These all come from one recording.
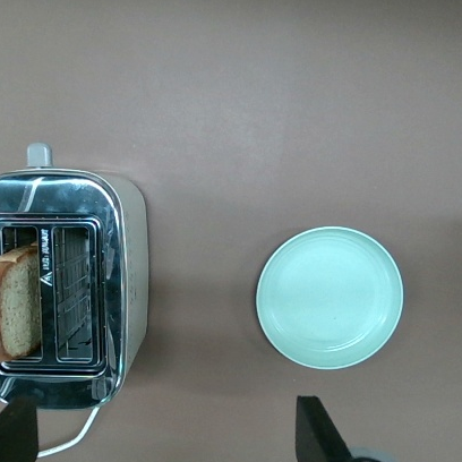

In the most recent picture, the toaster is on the left.
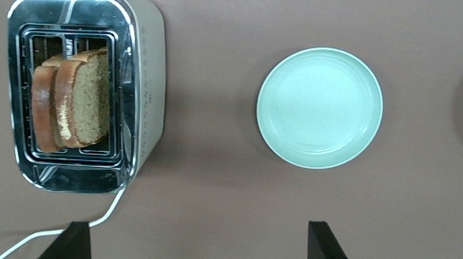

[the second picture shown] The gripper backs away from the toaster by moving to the right.
